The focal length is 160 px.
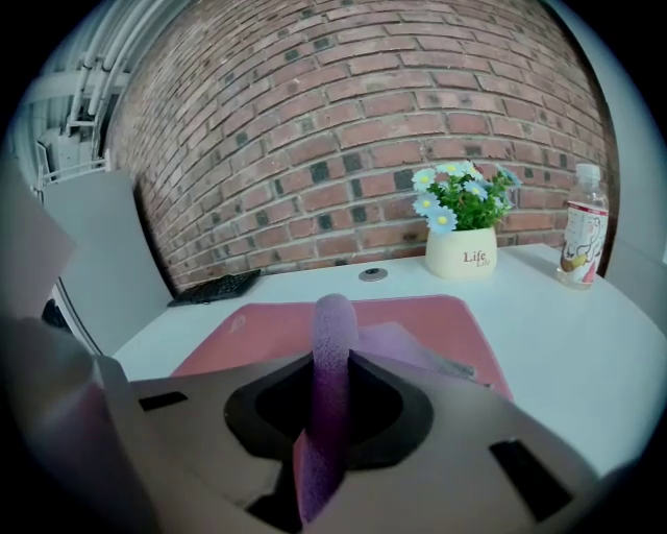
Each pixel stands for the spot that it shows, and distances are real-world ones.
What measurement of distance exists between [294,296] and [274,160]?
33.3 cm

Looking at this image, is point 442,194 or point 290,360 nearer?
point 290,360

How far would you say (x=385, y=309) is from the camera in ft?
0.668

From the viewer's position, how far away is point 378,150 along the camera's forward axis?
278mm

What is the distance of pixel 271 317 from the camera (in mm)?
250

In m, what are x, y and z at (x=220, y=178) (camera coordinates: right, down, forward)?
(-0.341, -0.281, 0.372)

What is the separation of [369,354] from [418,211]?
0.627ft

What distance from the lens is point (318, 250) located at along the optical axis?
1.350 feet

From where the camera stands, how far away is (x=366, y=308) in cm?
21.6

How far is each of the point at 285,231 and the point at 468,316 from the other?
420 mm

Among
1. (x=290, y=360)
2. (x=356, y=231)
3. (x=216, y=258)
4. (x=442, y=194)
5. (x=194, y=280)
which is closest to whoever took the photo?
(x=290, y=360)

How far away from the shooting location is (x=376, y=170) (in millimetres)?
298

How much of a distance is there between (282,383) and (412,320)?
0.523 feet

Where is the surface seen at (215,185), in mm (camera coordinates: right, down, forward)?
(-369, -271, 384)

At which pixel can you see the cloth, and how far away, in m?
(335,355), 0.088 m

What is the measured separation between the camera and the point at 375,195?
1.059 feet

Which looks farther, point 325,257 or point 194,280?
point 194,280

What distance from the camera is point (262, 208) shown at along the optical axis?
39.0cm
